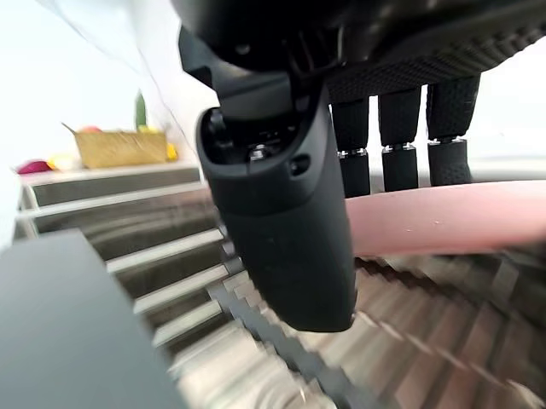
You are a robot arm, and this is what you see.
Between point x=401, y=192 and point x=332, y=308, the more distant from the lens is point x=401, y=192.
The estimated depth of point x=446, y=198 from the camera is 10 centimeters.
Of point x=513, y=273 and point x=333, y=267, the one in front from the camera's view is point x=333, y=267.
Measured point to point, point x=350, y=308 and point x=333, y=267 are 2 centimeters apart.
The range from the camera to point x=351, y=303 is 8 centimeters.
